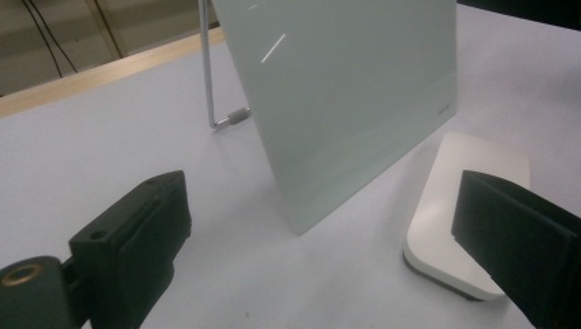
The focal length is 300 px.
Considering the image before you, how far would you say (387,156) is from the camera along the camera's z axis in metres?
0.247

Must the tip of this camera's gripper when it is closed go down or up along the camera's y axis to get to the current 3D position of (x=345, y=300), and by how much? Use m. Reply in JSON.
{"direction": "down", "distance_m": 0.074}

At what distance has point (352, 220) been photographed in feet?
0.715

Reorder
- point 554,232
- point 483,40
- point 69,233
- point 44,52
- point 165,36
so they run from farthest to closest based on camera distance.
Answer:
point 165,36 → point 44,52 → point 483,40 → point 69,233 → point 554,232

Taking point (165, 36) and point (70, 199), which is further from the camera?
point (165, 36)

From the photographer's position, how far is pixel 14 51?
103.3 centimetres

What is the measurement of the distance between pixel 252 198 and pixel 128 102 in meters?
0.199

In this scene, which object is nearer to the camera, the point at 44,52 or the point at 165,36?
the point at 44,52

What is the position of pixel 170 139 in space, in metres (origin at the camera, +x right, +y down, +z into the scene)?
(-0.114, -0.024, 0.282)

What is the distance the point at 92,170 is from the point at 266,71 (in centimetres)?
19.4

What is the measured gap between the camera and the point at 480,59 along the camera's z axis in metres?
0.380

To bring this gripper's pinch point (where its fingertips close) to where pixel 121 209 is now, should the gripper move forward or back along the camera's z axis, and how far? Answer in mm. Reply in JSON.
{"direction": "back", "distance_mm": 44}

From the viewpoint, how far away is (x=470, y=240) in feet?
0.282

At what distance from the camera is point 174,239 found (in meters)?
0.080

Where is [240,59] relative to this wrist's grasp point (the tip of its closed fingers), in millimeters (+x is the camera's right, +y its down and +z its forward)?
(-35, -60, 34)

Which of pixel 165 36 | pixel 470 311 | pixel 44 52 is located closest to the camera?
pixel 470 311

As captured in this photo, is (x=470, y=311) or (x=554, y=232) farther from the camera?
(x=470, y=311)

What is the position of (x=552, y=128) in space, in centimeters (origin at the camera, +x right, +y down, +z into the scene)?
(25.1, -3.5, 28.2)

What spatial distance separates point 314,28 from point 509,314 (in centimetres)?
20.0

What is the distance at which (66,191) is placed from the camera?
9.48 inches

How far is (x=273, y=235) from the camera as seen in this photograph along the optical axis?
0.690 ft

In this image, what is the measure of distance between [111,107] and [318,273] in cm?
28.0

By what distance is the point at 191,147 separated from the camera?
0.274 metres

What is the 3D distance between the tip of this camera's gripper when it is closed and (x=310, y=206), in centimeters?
9.6

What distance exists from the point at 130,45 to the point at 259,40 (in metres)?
1.458

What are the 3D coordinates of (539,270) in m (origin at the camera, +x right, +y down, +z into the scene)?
(0.054, 0.023, 0.064)

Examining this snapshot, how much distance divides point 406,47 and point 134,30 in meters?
1.431
